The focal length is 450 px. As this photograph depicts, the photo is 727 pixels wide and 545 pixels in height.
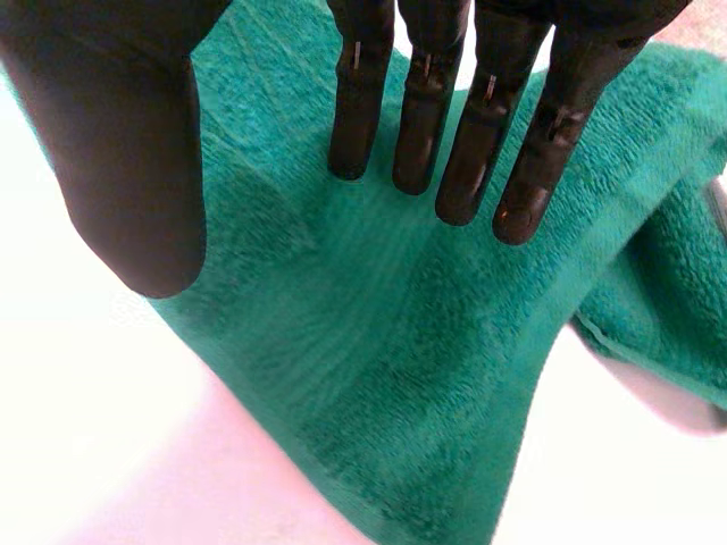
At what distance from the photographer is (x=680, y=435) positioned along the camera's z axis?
181 millimetres

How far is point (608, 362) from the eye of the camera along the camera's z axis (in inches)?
7.38

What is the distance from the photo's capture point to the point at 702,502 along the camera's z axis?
6.69 inches

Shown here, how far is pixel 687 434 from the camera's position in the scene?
0.18 metres

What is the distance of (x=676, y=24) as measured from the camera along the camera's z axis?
1.682 feet

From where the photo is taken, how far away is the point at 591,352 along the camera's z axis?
18.7cm

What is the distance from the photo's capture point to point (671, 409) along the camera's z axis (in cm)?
18.6

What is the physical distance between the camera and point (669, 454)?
17.6 centimetres

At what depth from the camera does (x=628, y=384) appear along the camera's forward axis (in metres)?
0.18
